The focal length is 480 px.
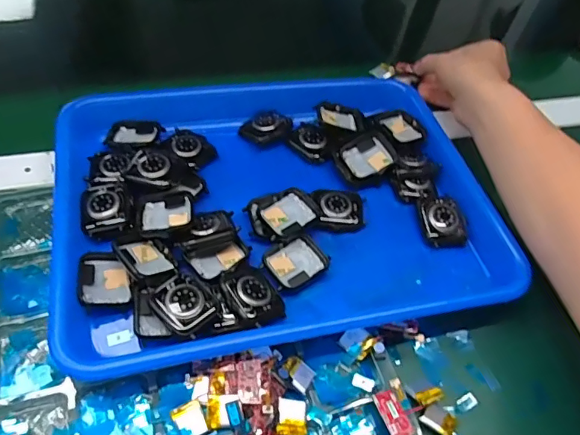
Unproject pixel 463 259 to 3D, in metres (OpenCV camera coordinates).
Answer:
(0.133, 0.032, 0.379)

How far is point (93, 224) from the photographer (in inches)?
13.53

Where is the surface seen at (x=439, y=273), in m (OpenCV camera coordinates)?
(0.112, 0.042, 0.369)

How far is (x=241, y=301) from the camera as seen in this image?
31.5cm

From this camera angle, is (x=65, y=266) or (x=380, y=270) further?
(x=380, y=270)

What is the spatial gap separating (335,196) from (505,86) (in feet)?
0.562

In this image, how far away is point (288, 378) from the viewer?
0.993 feet

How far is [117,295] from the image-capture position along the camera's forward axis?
0.319 m

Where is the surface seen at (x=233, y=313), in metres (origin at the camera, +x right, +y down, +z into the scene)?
(-0.037, 0.063, 0.314)

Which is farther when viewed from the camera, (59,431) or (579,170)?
(579,170)

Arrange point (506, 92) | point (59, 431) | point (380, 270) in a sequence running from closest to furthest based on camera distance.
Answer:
point (59, 431) < point (380, 270) < point (506, 92)

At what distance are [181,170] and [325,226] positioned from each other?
0.401 ft

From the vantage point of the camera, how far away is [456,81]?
0.445m

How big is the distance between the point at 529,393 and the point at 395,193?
0.178m

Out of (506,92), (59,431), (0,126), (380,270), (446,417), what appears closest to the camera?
(59,431)

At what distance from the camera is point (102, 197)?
13.63 inches

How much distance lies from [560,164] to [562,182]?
0.046ft

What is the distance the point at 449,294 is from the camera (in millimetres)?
359

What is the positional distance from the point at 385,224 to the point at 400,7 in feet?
5.660

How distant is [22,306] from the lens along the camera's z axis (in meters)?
0.326

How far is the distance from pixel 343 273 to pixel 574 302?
148 millimetres

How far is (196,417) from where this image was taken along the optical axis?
0.292 m
